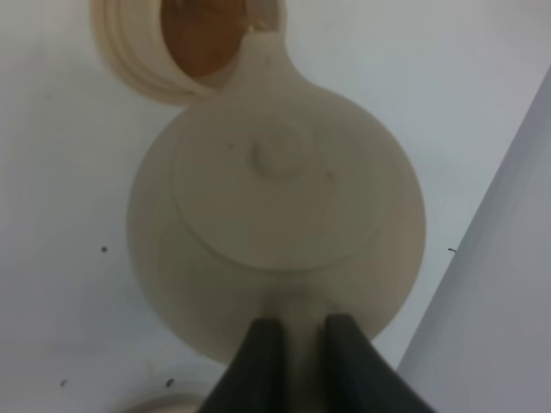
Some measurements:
[request] In this photo, does the teacup at pixel (130,61) lie less than 0.1 m from the point the shot was taken from?
[reply] No.
[request] Pixel (457,194) — depth, in m?
[reply] Close to 0.401 m.
[request] For pixel (151,382) and pixel (430,94), whose distance to the camera is larger?
[reply] Pixel (430,94) sits farther back.
[request] From the camera's point of view, which is nearer: pixel (115,263) or pixel (448,132)?
[reply] Pixel (115,263) sits closer.
[request] Depth to pixel (533,311), please. [m]
[reply] 0.392 m from the camera.
[request] From this vantage point, how far off is pixel (269,328), in m?
[reply] About 0.108 m.
